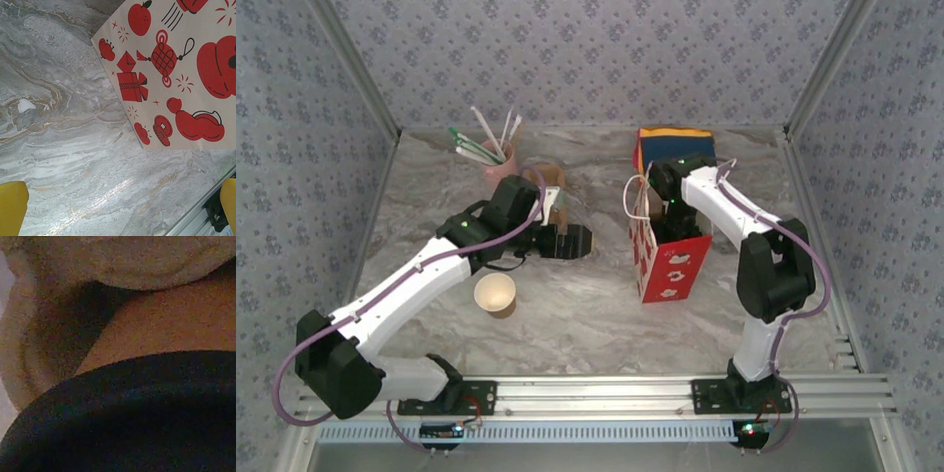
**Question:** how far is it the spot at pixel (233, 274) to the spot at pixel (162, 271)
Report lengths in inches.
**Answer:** 0.8 inches

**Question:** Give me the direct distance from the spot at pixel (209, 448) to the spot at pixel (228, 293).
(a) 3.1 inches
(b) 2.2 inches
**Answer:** b

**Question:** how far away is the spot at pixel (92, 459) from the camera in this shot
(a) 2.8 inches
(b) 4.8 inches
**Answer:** a

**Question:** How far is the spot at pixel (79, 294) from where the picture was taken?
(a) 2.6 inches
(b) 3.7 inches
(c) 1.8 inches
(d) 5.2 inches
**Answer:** d

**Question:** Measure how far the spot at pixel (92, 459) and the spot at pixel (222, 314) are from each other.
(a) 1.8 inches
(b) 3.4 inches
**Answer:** a

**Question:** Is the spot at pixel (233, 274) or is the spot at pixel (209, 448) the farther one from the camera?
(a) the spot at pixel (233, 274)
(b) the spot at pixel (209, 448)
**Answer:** a

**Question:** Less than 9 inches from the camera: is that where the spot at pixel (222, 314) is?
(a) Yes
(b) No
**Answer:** a

